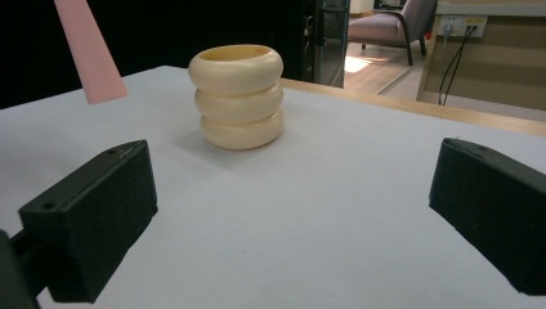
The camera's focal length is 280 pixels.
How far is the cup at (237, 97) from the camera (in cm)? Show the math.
Real span ≈ 9.6 cm
Opposite edges: (195, 97), (282, 97)
Span in pixels = 282 - 195 = 87 px
Depth = focal length · real span / span in pixels = 280 · 9.6 / 87 = 30.9 cm
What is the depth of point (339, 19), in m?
1.741
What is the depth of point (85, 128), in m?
0.393
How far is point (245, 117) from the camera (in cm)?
29.4
